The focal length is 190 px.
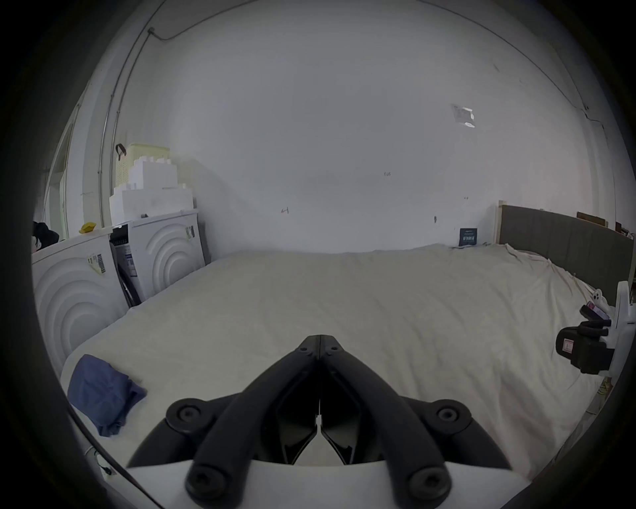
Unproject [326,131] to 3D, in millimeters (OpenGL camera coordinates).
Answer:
(51, 759, -989)

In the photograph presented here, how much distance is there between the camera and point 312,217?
113.9cm

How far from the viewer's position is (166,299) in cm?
54.8

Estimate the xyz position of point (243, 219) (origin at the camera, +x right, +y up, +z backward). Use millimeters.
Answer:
(-498, 239, -1175)

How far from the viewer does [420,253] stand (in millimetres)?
957

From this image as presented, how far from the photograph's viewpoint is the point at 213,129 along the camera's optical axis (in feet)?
3.325

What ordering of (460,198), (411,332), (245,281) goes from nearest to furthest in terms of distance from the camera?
1. (411,332)
2. (245,281)
3. (460,198)

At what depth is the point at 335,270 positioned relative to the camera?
79.5 cm

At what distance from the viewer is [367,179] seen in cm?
105.2

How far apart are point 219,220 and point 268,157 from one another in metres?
0.552

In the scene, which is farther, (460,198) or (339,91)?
(460,198)

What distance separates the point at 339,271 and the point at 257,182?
78.8 cm

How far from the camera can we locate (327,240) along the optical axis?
117.0 centimetres

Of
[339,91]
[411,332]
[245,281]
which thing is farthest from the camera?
[339,91]

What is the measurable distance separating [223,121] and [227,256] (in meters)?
0.966

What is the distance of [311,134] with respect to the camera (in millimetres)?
1001

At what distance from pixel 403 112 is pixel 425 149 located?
28.6 centimetres

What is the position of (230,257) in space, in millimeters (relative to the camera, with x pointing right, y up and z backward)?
(-540, -16, -1070)

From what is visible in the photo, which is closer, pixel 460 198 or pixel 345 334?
pixel 345 334

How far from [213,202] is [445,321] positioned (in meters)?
1.418

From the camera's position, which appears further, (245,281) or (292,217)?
(292,217)

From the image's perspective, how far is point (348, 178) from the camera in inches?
41.72

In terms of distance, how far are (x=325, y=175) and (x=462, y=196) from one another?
0.963m
